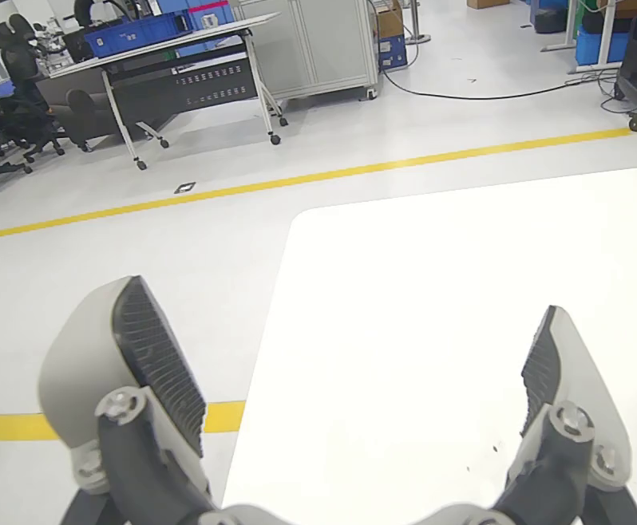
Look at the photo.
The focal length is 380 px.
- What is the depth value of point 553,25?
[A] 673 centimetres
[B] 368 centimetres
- B
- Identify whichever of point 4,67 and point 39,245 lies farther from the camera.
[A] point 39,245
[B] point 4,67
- B
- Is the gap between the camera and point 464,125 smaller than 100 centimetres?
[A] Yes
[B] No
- B
